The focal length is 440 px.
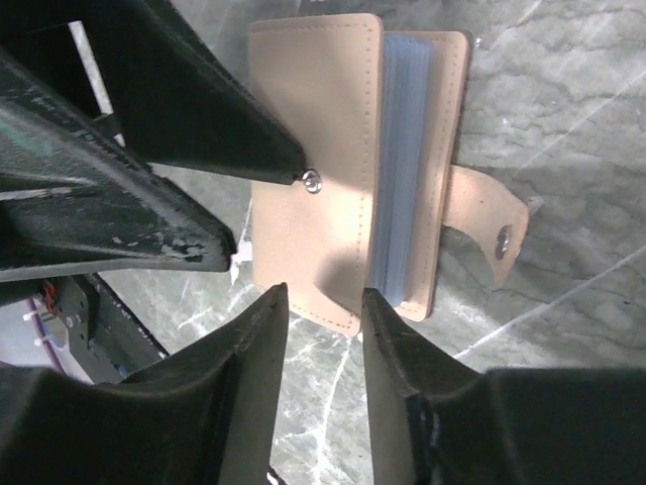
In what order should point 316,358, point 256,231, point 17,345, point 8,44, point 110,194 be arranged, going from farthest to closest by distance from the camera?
point 17,345, point 316,358, point 256,231, point 8,44, point 110,194

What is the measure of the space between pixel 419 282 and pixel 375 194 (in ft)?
0.16

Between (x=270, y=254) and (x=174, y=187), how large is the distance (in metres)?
0.07

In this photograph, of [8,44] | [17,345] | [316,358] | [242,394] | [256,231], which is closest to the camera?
[242,394]

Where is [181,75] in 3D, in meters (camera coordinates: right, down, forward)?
(-0.046, -0.055, 0.144)

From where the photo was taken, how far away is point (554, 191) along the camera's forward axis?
0.13 meters

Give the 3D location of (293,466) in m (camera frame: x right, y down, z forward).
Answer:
(-0.017, 0.132, 0.259)

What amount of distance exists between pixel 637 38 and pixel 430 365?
3.98 inches

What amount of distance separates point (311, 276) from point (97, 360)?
326 millimetres

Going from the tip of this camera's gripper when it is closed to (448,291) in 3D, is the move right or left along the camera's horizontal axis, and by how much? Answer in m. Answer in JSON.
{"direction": "right", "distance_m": 0.047}

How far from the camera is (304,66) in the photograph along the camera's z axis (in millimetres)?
141

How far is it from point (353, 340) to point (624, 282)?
0.11 m

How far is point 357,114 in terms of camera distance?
0.432 feet

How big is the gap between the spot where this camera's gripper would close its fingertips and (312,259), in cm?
1.8

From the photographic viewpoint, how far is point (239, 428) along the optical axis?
7.5cm

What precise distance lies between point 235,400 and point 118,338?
34.2cm

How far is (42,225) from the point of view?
12.3 centimetres

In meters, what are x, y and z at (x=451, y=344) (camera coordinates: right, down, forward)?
(0.050, 0.039, 0.168)

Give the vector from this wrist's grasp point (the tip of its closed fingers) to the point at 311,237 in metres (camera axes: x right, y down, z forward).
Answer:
(-0.004, -0.020, 0.011)

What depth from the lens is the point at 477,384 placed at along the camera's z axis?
3.3cm

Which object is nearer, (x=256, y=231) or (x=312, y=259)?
(x=312, y=259)

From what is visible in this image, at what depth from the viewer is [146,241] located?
0.12 m

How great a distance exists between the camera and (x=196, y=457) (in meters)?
0.06

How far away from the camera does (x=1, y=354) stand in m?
0.66

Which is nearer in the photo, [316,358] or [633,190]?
[633,190]

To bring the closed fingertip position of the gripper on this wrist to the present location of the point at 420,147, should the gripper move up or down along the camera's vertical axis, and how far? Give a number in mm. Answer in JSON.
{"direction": "up", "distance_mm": 51}

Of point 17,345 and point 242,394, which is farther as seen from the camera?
point 17,345
